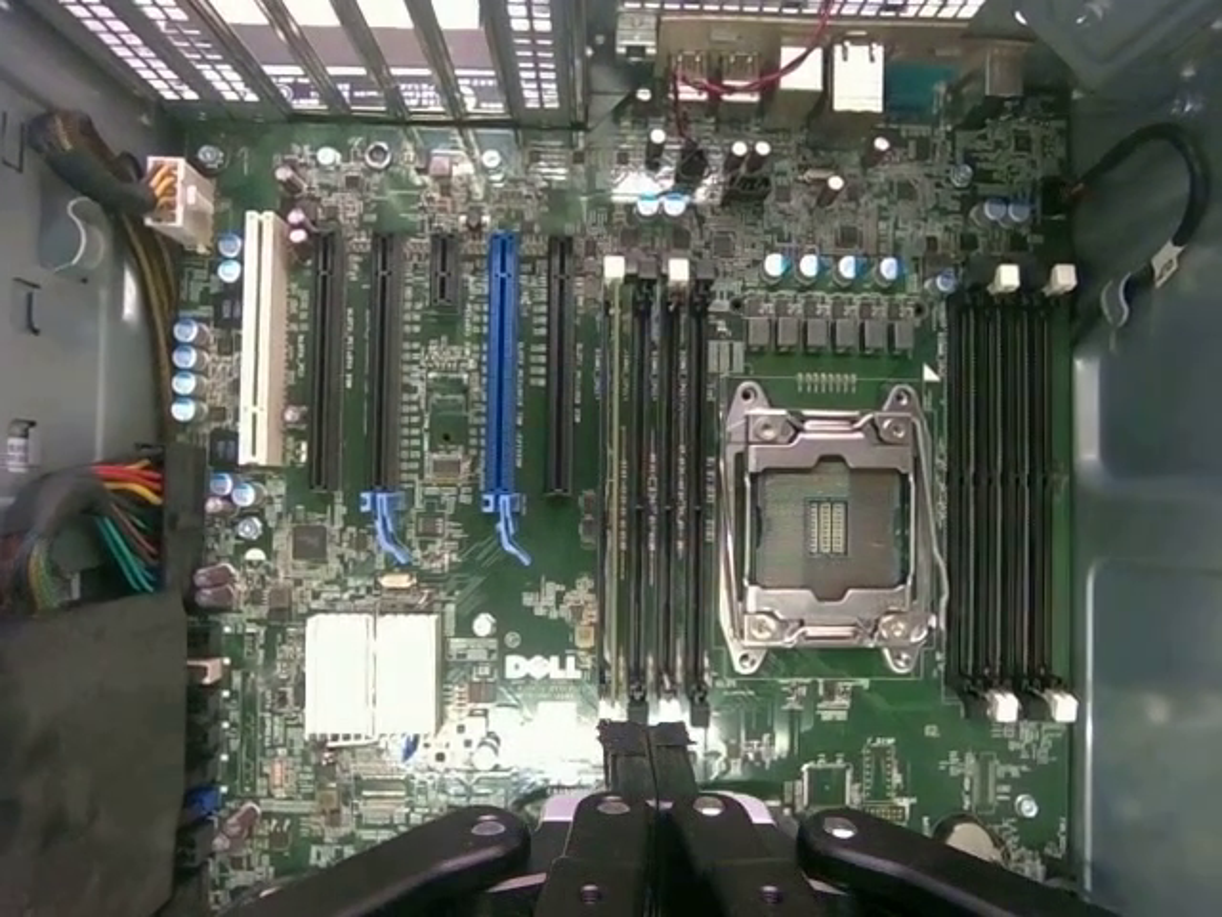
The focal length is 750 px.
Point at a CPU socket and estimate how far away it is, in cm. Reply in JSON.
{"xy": [829, 549], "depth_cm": 26.8}
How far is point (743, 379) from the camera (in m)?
0.27
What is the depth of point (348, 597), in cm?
26.5
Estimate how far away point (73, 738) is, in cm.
18.8
